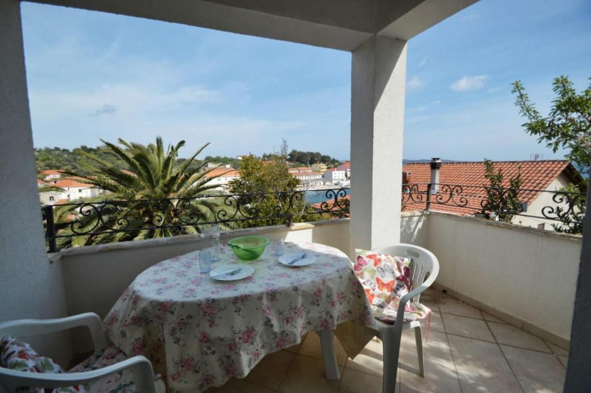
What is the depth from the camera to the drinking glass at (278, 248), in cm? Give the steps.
Edge pixels: (278, 237), (278, 256)
Physical size across the view ≈ 13.0 cm
Size in the image = 256 − 237 = 19 px
Focal length ≈ 250 px
Distance = focal length × physical size / size in the image = 250 × 13.0 / 19 = 171.1 cm
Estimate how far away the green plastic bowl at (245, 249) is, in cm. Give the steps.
Edge pixels: (227, 244), (269, 241)
Physical size across the view ≈ 27.4 cm
Size in the image = √((269 − 227)² + (244 − 241)²) = 42 px
Distance = focal length × physical size / size in the image = 250 × 27.4 / 42 = 163.1 cm
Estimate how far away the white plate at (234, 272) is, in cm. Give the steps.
Edge pixels: (209, 274), (254, 270)
Physical size across the view ≈ 25.4 cm
Size in the image = √((254 − 209)² + (274 − 270)²) = 45 px
Distance = focal length × physical size / size in the image = 250 × 25.4 / 45 = 141.1 cm
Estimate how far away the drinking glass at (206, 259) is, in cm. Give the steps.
Edge pixels: (205, 249), (205, 273)
Physical size across the view ≈ 14.0 cm
Size in the image = 273 − 249 = 24 px
Distance = focal length × physical size / size in the image = 250 × 14.0 / 24 = 145.8 cm
